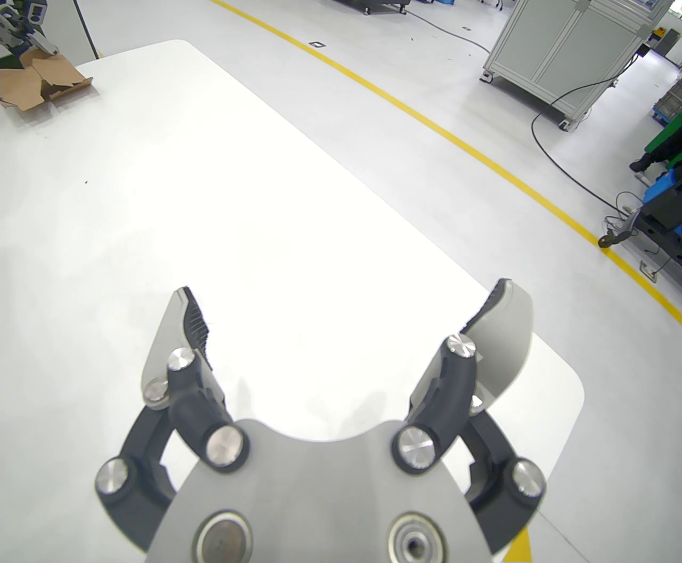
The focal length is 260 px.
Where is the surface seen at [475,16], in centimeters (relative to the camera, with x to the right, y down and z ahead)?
(215.9, -386.5, 347.2)

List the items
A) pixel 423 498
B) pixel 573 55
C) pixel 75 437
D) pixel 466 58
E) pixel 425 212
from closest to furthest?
pixel 423 498 < pixel 75 437 < pixel 425 212 < pixel 573 55 < pixel 466 58

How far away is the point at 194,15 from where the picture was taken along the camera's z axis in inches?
82.69

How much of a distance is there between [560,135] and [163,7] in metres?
3.780

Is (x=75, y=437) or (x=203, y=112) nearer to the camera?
(x=75, y=437)

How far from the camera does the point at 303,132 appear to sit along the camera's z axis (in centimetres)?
145.9

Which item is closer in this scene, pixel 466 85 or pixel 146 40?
pixel 146 40

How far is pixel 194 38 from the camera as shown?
6.126 feet

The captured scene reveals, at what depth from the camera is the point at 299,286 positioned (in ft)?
0.974

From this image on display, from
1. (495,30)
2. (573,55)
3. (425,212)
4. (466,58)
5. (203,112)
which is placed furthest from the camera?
(495,30)

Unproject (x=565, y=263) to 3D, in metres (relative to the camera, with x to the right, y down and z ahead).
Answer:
(1.220, -0.042, 1.257)

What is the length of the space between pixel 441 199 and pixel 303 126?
90.4 cm

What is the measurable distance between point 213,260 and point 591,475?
4.552 ft

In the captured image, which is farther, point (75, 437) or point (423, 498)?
point (75, 437)

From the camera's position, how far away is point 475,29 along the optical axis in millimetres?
3092

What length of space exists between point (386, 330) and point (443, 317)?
0.075 meters

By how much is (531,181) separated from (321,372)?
1.983 m

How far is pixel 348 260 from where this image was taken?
32.1 cm

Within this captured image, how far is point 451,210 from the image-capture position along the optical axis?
1.316 meters

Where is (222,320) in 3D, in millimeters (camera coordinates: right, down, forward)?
(-117, 52, 268)

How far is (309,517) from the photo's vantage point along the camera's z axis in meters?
0.048

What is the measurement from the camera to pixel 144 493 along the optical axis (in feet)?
0.196

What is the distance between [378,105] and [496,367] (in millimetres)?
2063
